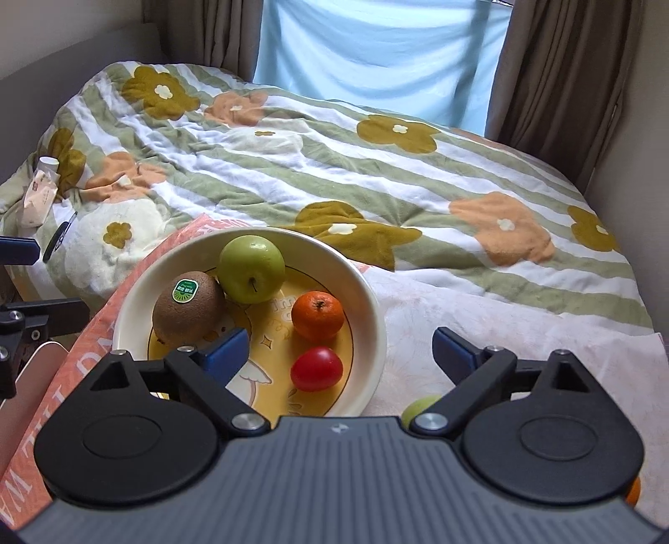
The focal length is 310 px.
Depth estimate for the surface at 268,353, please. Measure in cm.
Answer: Maybe 22.2 centimetres.
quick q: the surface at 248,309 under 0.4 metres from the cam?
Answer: Yes.
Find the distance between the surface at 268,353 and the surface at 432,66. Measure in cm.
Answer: Around 140.3 centimetres, point to point.
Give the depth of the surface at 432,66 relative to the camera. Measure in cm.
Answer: It's roughly 116.3 centimetres from the lens.
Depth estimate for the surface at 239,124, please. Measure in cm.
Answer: Maybe 94.4 centimetres.
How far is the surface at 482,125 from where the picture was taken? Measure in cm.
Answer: It's roughly 130.1 centimetres from the lens.
